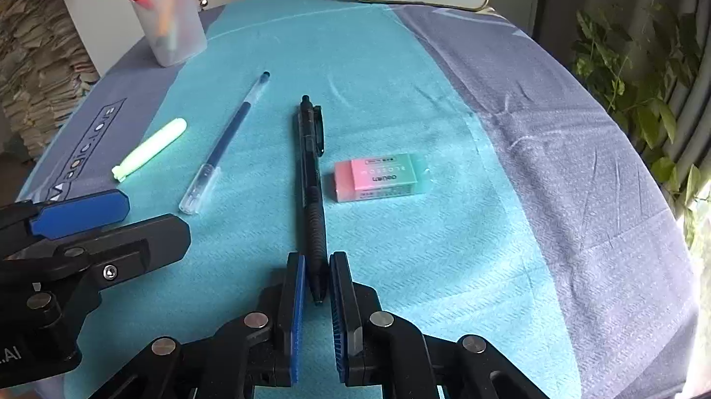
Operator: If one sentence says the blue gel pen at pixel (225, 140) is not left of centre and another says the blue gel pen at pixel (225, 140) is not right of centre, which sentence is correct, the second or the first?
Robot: The second
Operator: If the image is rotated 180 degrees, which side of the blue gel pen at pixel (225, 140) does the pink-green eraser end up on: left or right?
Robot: Left
